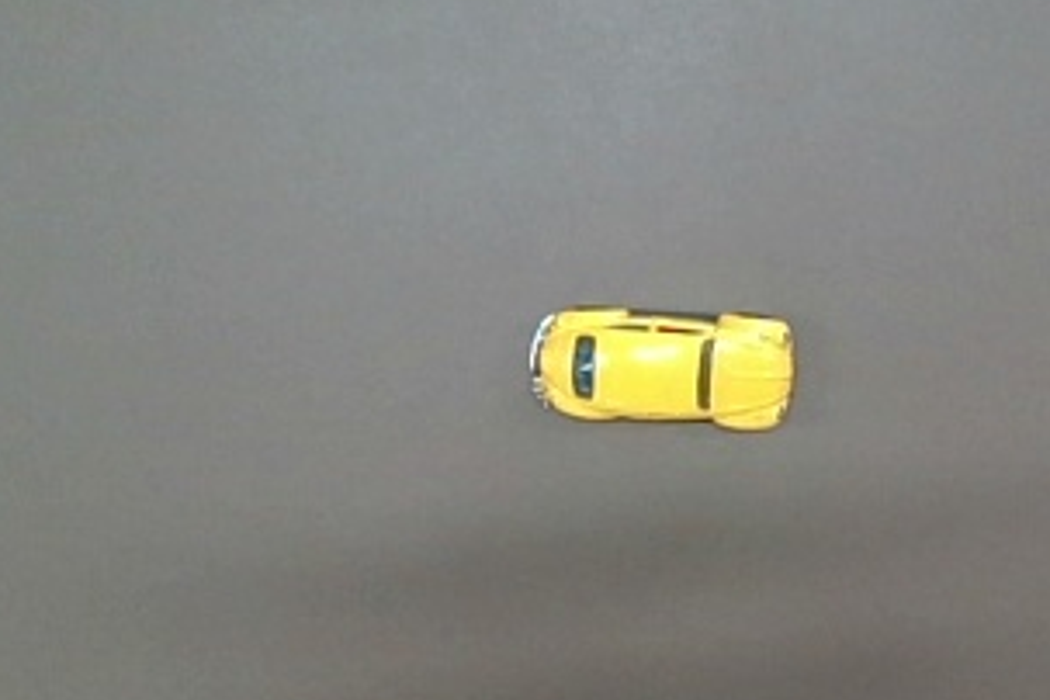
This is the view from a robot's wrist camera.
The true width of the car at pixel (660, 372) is 45 millimetres.
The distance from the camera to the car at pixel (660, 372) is 551 millimetres.
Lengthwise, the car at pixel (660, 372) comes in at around 110 millimetres.
